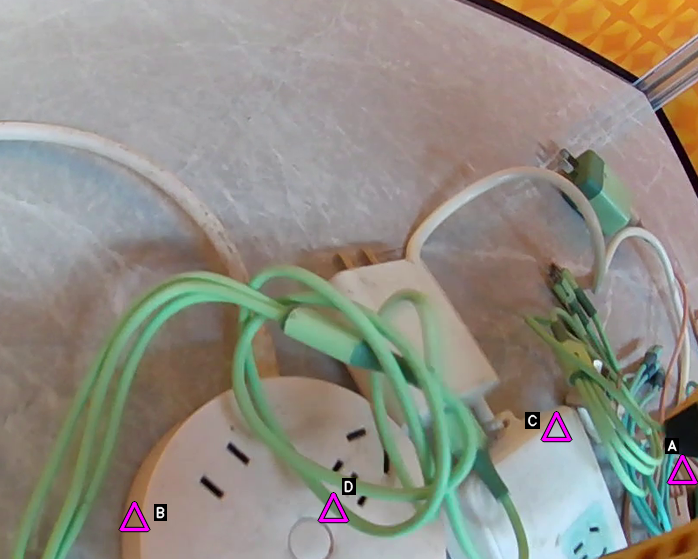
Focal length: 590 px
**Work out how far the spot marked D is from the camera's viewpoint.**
Somewhere near 15.7 cm.

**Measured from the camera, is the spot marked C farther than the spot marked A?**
Nope

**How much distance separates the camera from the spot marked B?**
14.3 cm.

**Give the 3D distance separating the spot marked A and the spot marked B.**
The distance is about 30.4 cm.

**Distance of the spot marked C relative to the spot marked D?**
I get 11.5 cm.

